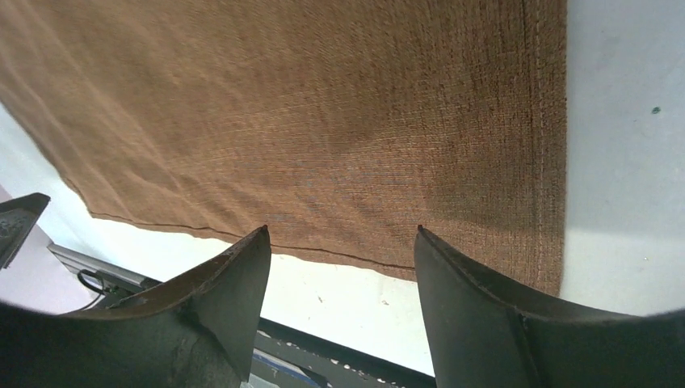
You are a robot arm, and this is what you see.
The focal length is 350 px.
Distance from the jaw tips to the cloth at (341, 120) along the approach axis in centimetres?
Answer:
3.8
